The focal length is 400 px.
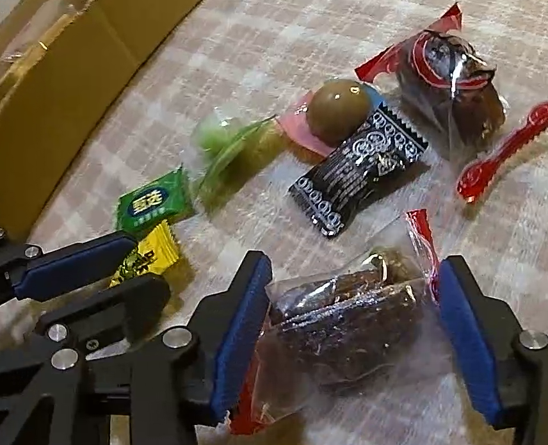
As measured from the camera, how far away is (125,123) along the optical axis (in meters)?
0.22

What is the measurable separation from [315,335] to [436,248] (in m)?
0.06

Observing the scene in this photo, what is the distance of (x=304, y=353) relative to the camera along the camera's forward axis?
11.6 centimetres

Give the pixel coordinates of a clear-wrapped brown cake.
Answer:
(348, 322)

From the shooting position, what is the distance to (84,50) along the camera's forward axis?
19.6 cm

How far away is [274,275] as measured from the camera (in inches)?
6.05

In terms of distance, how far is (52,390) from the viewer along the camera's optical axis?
2.58 inches

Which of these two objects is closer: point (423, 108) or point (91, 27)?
point (423, 108)

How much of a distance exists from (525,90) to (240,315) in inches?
5.91

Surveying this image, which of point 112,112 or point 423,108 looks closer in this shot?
point 423,108

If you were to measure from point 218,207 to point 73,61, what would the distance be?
0.412ft

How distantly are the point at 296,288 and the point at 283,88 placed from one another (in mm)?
111

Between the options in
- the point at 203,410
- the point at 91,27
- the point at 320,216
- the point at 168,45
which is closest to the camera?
the point at 203,410

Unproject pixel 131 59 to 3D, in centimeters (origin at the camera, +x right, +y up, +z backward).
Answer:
(-9.6, 9.9, -22.8)

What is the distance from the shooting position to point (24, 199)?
20.3 centimetres

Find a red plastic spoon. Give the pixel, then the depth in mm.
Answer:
(535, 125), 119 mm

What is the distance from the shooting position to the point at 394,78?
0.17 m

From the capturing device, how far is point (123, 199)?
0.627ft

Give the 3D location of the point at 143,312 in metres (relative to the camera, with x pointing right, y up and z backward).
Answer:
(-0.053, -0.037, -0.151)
